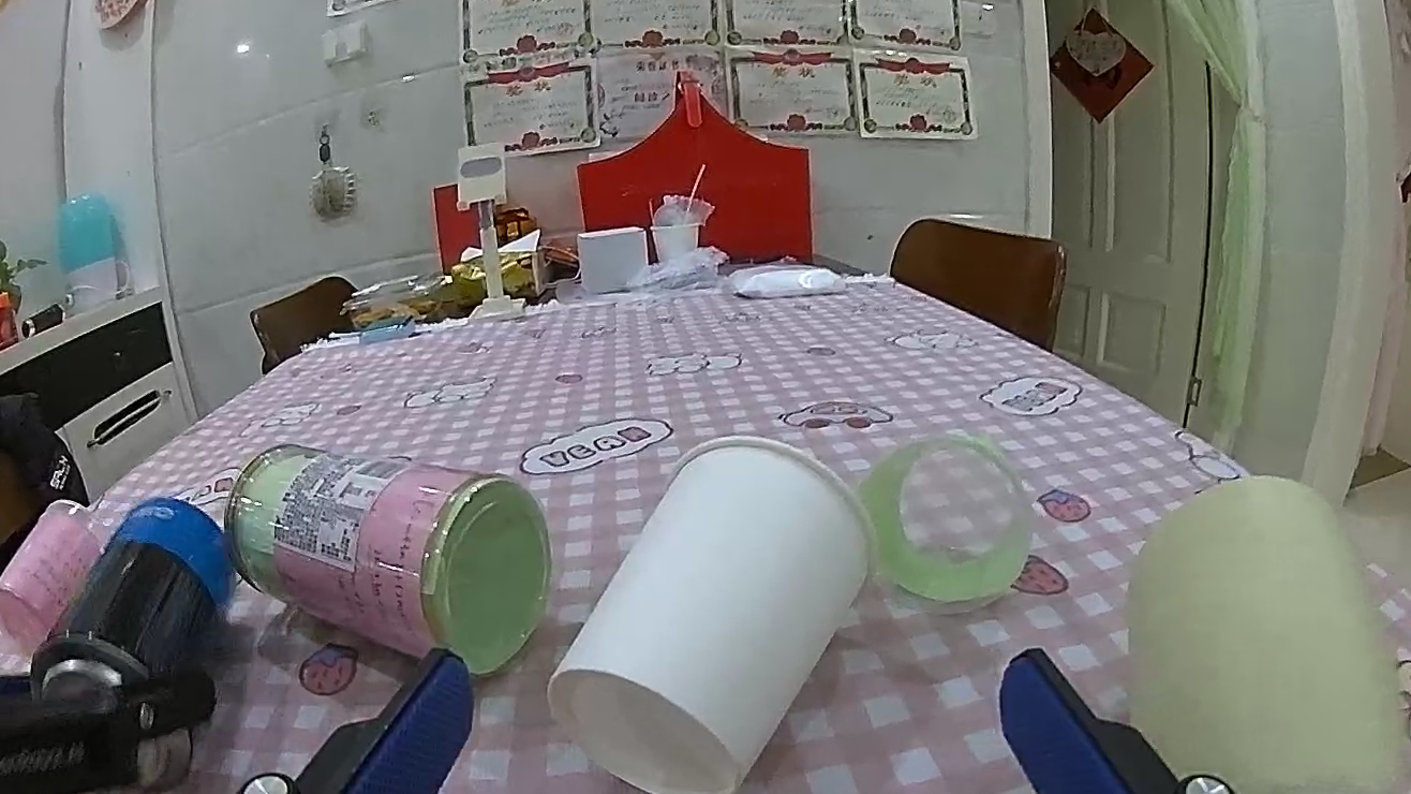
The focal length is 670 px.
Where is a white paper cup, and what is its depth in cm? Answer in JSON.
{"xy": [746, 572], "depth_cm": 16.3}
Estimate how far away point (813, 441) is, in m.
0.38
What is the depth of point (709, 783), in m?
0.15
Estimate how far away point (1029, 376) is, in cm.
47.3
